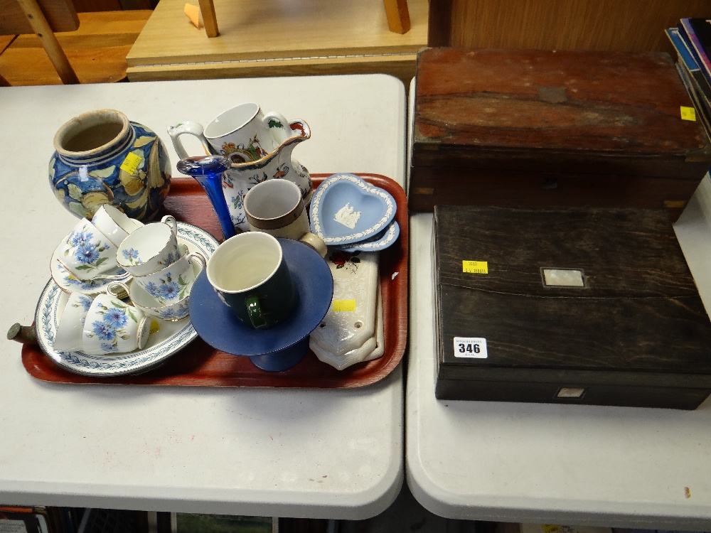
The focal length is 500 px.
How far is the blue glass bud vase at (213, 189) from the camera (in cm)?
72.8
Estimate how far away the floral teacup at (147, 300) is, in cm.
76.9
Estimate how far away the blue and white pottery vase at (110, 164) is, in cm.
82.2
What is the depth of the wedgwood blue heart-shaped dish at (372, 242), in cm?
83.3
